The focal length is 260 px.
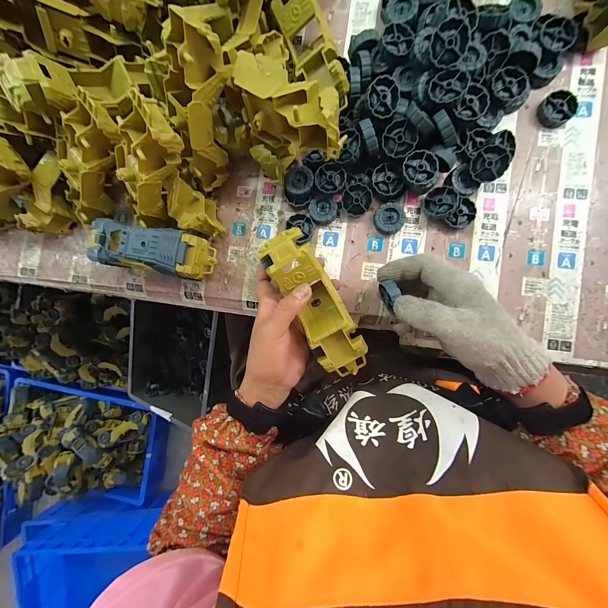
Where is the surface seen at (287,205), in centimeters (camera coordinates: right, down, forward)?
(-2.4, -13.8, 36.5)

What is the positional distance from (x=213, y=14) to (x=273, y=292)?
342 millimetres

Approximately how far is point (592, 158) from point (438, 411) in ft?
1.203

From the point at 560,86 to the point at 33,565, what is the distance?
6.279ft

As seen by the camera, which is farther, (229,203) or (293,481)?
(229,203)

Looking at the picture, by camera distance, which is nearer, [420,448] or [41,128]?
[420,448]

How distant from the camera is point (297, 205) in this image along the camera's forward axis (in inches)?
13.90

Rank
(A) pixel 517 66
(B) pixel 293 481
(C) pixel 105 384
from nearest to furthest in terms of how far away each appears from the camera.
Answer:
(B) pixel 293 481 < (A) pixel 517 66 < (C) pixel 105 384

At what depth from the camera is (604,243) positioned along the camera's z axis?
0.319m

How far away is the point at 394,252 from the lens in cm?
34.6

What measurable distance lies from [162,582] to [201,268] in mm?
306

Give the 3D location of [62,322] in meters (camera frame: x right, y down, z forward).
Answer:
(-0.845, 0.066, 0.915)

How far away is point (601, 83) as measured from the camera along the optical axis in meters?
0.323

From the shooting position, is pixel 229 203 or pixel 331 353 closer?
pixel 331 353

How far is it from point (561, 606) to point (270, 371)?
231 mm

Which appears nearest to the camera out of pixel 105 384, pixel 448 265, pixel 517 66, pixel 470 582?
pixel 470 582

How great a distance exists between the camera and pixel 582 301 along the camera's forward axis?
32.1 centimetres

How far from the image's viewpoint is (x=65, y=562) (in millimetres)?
1051

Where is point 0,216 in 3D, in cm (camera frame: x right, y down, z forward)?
(-44.6, -12.9, 38.5)

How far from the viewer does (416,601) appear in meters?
0.144

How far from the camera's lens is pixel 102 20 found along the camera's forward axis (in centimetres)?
31.6

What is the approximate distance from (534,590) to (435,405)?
13.2 cm

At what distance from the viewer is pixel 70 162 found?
1.066ft
